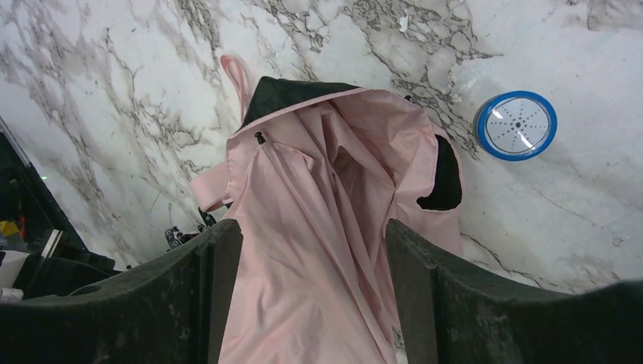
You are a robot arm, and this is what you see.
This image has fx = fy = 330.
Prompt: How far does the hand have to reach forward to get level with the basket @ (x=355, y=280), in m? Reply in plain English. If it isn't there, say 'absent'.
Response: absent

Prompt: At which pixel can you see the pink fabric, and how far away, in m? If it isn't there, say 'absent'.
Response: (x=318, y=220), 0.159 m

